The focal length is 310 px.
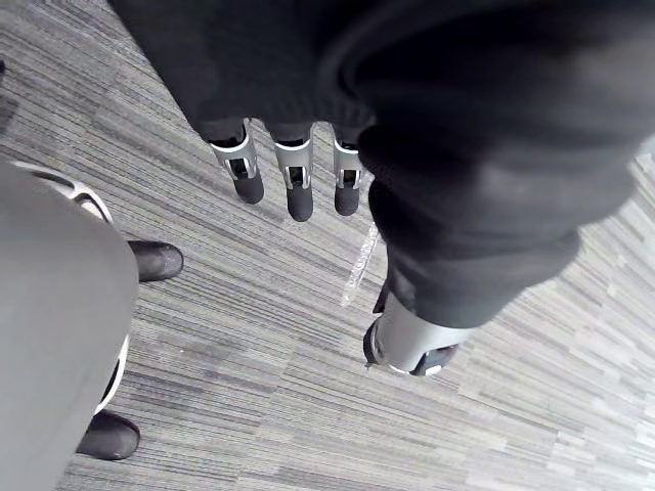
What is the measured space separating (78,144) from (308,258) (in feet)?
1.296

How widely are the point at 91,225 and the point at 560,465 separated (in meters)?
1.330

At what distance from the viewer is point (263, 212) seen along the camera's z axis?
56.3cm

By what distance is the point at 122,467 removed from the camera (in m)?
0.499

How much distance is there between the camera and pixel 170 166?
0.496m

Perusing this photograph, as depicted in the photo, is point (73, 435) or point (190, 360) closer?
point (73, 435)

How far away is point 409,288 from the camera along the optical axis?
0.266 feet

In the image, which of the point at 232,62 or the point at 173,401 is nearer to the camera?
the point at 232,62

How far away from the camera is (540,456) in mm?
919

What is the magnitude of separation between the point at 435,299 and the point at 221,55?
0.074 meters

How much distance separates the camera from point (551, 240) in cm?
6.6

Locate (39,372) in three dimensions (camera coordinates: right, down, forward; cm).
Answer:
(-11.5, 4.5, 11.6)

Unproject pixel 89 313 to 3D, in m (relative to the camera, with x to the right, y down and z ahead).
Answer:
(-0.111, 0.026, 0.137)

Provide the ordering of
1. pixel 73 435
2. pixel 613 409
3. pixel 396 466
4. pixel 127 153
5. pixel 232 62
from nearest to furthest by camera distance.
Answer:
1. pixel 232 62
2. pixel 73 435
3. pixel 127 153
4. pixel 396 466
5. pixel 613 409

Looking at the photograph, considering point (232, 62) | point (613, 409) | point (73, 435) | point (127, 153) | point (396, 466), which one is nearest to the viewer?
point (232, 62)

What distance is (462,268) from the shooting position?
70 mm

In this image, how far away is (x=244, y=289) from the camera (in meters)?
0.560

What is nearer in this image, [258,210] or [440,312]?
[440,312]

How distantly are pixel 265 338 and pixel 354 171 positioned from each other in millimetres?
491

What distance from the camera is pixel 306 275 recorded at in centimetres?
60.1

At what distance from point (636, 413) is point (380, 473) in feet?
3.596

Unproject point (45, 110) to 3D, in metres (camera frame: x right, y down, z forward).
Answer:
(-0.415, -0.205, 0.429)

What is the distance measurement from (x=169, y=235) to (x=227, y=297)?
141mm
